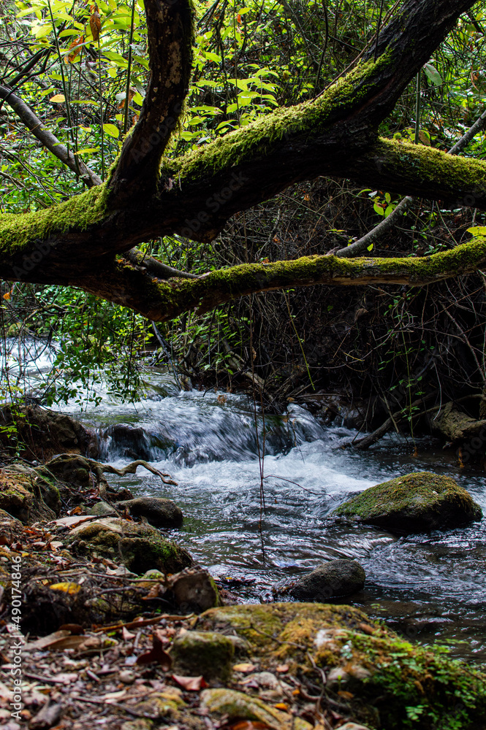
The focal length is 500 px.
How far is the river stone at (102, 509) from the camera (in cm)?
423.8
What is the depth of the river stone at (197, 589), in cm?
252.1
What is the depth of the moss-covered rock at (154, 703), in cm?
166.7
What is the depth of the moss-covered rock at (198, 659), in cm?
191.0
